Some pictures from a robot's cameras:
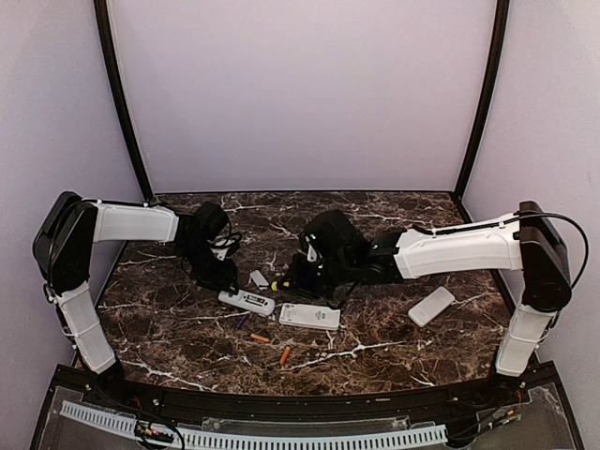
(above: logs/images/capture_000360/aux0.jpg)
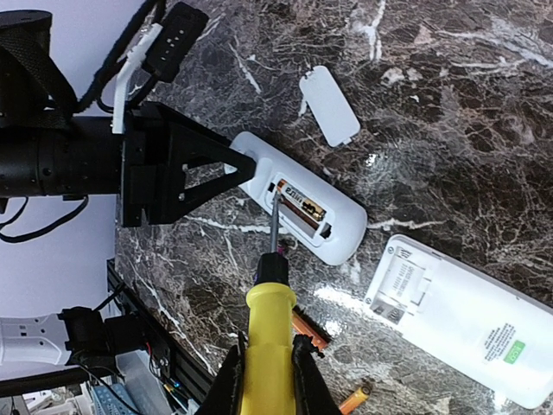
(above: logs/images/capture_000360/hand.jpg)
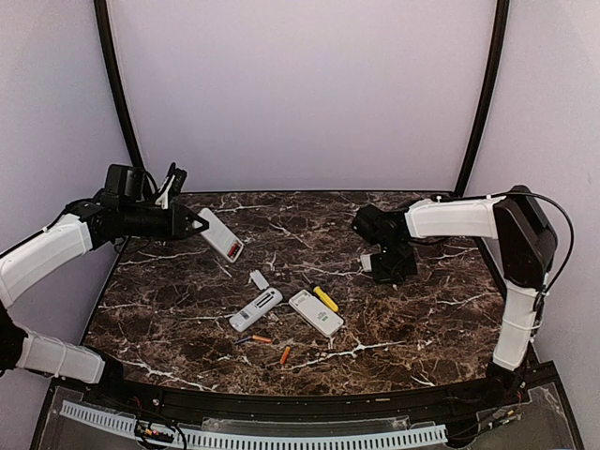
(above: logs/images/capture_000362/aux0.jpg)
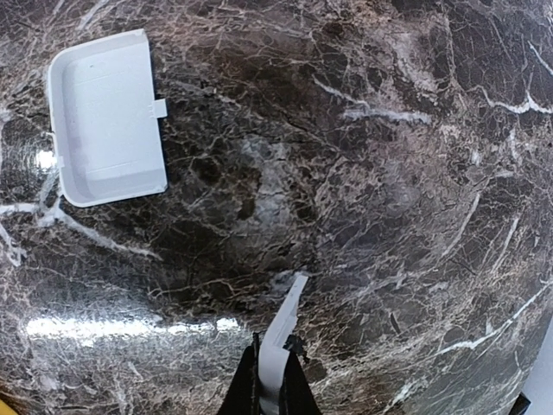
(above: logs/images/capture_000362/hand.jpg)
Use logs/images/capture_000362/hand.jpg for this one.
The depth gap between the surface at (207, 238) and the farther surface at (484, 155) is 24 mm.
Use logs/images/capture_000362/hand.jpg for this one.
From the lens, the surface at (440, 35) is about 113 mm away.
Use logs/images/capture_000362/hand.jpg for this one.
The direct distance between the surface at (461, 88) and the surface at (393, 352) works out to 145 mm.
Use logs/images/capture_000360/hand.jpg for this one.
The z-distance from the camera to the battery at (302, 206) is 200 mm.
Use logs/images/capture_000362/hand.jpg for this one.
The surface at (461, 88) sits 121 mm from the camera.
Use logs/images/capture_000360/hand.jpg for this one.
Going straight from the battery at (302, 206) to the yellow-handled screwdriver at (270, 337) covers 121 mm.
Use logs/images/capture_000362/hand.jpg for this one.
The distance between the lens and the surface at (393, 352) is 140 mm.
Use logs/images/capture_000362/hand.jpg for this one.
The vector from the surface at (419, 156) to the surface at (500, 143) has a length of 70 mm.
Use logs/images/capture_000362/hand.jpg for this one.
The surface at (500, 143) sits 134 mm from the camera.
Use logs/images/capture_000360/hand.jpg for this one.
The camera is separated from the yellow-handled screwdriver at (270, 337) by 90 mm.
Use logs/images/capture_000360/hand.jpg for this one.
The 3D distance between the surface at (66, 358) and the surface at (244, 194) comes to 339 mm.
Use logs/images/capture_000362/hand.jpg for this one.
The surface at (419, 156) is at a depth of 121 mm.
